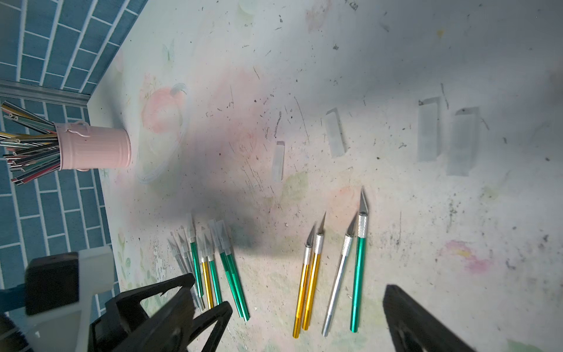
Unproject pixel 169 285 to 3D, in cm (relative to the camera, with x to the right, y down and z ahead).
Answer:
(-13.6, 11.5, 23.6)

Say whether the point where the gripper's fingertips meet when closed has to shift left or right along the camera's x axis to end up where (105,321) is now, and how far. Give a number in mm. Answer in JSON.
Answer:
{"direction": "left", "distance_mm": 152}

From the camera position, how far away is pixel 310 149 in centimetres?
21.5

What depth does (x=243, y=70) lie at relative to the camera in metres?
0.257

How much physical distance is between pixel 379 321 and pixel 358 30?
25.6 centimetres

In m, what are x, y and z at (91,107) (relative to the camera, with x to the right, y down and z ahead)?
(-0.594, -0.217, 0.612)

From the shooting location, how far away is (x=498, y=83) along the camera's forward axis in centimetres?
13.4

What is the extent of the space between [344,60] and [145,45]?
0.417 m

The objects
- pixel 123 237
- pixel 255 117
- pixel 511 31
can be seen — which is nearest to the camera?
pixel 511 31

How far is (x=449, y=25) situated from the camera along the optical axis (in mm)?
144

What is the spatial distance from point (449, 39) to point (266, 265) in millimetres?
278

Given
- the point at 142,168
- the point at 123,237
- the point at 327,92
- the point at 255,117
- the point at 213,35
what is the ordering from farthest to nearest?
the point at 123,237 > the point at 142,168 > the point at 213,35 > the point at 255,117 > the point at 327,92

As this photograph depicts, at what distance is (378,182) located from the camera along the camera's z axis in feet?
0.595

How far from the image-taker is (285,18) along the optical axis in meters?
0.217

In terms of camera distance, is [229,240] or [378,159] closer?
[378,159]

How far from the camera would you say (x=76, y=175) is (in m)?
0.633

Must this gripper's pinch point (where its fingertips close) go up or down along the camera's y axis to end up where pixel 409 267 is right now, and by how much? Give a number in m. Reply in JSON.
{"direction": "down", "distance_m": 0.019}

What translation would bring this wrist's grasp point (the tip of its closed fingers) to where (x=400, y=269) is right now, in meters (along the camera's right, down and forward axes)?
(0.105, 0.022, 0.083)

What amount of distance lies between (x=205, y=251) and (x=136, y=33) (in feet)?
1.435

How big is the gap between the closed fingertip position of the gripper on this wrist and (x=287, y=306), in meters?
0.188

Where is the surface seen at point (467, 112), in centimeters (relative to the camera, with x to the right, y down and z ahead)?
(13.4, -4.8, 14.4)

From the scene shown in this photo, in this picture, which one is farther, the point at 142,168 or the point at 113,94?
the point at 113,94

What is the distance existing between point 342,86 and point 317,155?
0.218 ft

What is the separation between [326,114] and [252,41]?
135 mm

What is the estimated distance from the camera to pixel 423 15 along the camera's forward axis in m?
0.152

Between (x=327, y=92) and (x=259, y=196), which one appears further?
(x=259, y=196)

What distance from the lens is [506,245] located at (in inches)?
5.47
